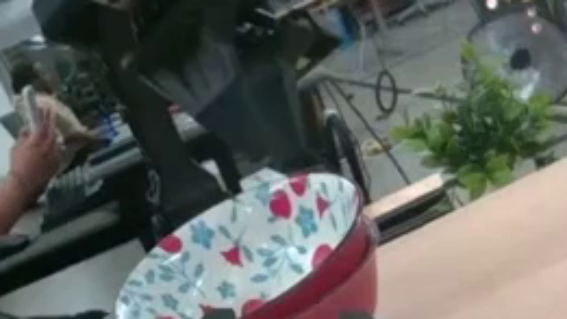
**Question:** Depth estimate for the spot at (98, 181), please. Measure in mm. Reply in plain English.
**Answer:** The depth of the spot at (98, 181) is 1342mm.

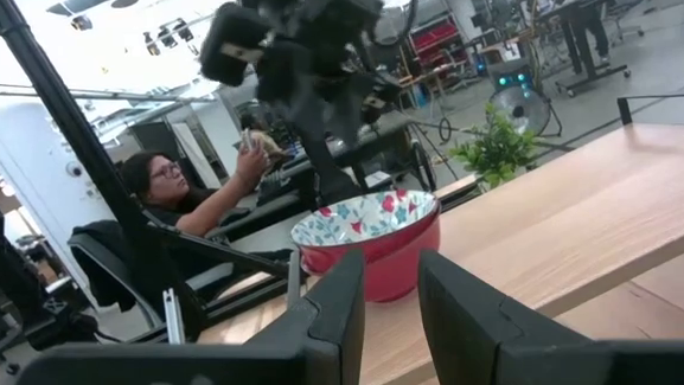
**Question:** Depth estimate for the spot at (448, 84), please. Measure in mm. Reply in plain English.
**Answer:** The depth of the spot at (448, 84) is 3793mm.

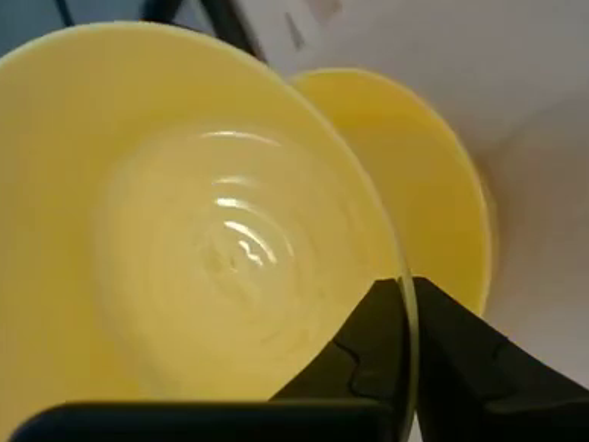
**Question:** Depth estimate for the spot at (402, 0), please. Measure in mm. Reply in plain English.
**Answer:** The depth of the spot at (402, 0) is 194mm.

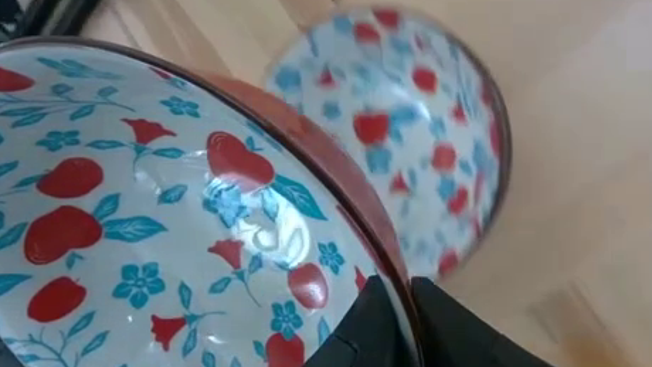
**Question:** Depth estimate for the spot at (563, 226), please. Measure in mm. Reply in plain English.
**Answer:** The depth of the spot at (563, 226) is 220mm.

